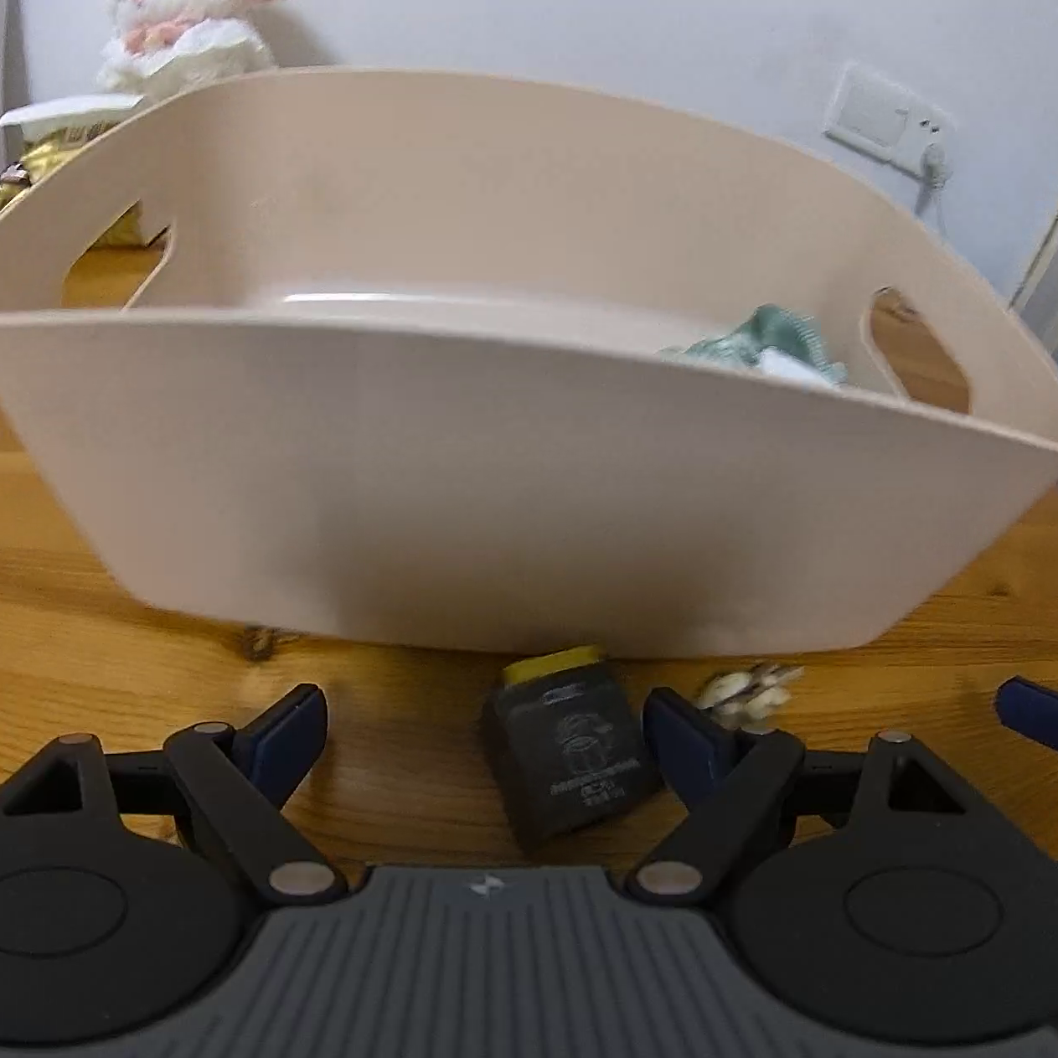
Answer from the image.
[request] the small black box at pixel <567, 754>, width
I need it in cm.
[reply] 3.8 cm.
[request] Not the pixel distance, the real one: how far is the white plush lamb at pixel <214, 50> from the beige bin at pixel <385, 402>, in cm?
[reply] 42.3 cm.
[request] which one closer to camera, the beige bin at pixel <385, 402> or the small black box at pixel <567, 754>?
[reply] The beige bin.
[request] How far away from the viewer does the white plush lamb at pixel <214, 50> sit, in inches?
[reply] 11.8 in.
